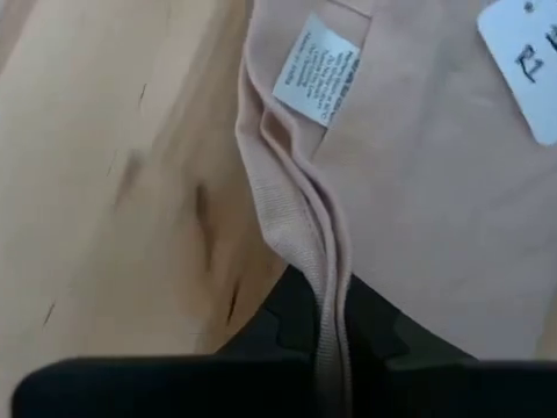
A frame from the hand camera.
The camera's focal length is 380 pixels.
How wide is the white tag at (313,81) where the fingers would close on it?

0.023 metres.

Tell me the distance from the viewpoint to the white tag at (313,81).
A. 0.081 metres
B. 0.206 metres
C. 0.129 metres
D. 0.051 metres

C

